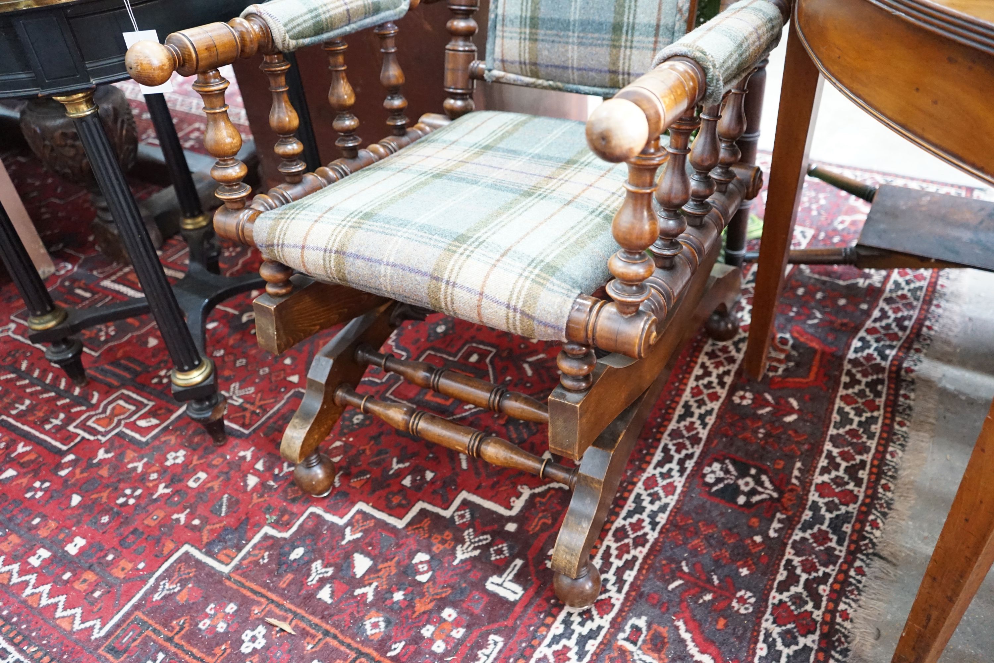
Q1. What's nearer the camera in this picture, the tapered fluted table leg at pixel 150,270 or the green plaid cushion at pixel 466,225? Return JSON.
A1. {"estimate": "green plaid cushion"}

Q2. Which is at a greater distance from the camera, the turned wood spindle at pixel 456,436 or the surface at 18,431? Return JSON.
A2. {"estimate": "surface at 18,431"}

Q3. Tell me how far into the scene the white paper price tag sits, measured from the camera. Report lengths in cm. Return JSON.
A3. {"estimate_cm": 133}

